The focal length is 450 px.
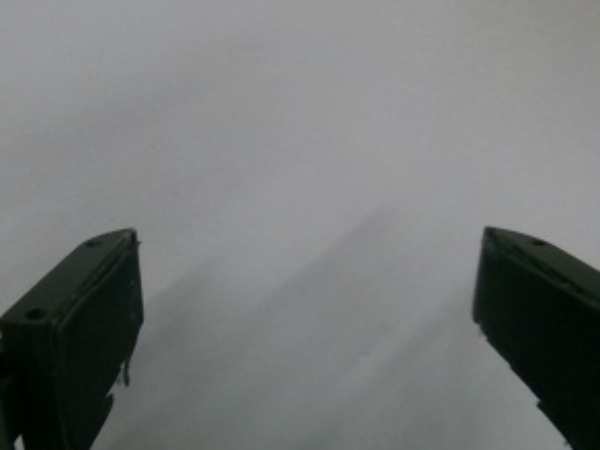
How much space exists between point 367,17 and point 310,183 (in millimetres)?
77

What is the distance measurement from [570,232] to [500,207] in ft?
0.073

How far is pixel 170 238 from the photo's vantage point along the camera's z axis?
0.126 m

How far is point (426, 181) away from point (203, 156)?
7.1 centimetres

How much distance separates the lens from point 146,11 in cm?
16.0

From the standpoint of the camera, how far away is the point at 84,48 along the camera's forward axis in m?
0.149

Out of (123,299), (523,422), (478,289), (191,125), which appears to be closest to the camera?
(123,299)

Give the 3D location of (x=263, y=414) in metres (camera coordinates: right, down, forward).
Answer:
(-0.010, 0.048, 0.111)

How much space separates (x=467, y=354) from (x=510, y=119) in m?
0.085

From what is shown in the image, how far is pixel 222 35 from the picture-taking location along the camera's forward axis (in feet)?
0.524

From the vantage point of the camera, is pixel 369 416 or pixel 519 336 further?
pixel 369 416

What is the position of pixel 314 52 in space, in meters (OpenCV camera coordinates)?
(0.005, -0.063, 0.162)

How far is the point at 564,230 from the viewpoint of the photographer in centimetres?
14.5

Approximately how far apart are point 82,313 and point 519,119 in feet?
0.504

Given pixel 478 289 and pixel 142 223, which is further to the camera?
pixel 142 223

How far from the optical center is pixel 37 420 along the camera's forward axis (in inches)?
2.40

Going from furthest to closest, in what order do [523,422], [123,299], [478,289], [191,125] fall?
[191,125] → [523,422] → [478,289] → [123,299]

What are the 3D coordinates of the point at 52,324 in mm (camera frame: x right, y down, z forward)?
(-34, 14, 58)

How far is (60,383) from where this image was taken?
6.0 cm

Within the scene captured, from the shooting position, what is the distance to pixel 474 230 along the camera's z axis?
141 mm

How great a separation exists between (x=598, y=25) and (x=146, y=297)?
7.86 inches

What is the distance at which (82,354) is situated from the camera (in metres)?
0.065

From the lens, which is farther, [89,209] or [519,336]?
[89,209]
